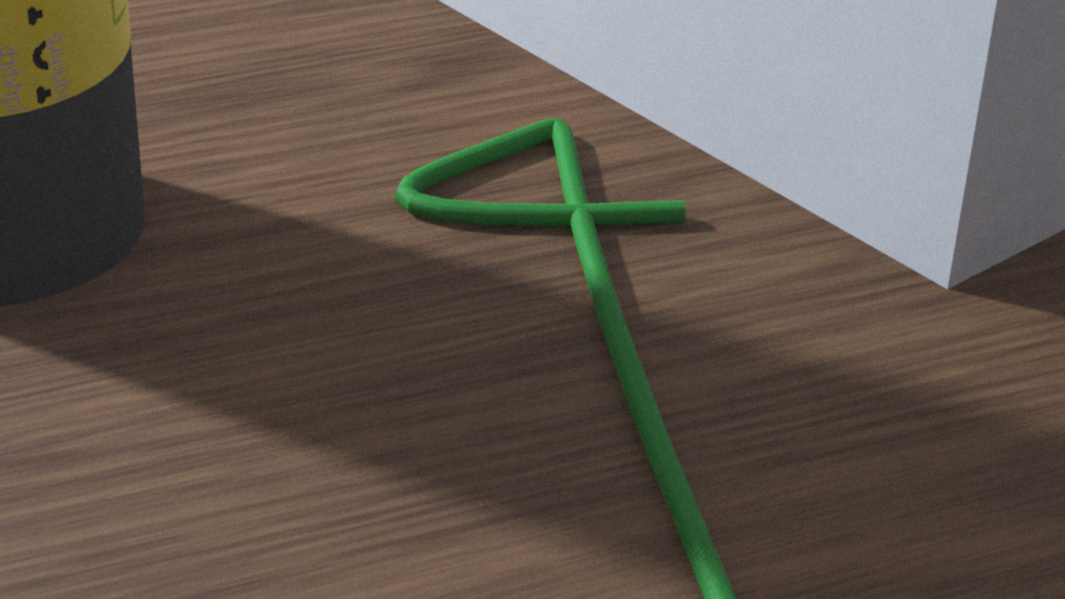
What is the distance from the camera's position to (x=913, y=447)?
14.34 inches

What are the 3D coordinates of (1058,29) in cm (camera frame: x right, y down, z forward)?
(9.9, -5.1, 39.1)

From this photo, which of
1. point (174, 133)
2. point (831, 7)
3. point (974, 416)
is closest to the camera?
point (974, 416)

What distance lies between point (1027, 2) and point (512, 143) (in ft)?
0.380

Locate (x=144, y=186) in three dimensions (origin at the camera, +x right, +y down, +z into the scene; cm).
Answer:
(-8.0, -2.3, 43.0)

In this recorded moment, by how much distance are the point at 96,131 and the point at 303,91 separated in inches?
3.42

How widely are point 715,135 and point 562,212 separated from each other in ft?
0.151

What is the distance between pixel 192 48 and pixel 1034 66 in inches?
7.73

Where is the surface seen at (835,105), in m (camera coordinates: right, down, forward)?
(0.060, -0.039, 0.414)

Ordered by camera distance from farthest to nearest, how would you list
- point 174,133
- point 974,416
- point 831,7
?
point 174,133, point 831,7, point 974,416

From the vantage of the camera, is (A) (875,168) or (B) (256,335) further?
(A) (875,168)

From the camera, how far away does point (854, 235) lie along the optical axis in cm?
42.2

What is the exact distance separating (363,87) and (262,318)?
0.094 metres

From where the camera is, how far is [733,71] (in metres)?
0.434

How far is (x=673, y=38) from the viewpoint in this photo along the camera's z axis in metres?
0.445

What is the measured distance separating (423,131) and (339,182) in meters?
0.028

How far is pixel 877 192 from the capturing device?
413 mm

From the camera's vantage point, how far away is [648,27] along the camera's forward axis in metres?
0.450

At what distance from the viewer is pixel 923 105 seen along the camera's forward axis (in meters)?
0.395

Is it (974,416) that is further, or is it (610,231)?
(610,231)

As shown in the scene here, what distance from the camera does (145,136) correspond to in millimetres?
447

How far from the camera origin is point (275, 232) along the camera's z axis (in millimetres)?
417

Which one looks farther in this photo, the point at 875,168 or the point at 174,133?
the point at 174,133
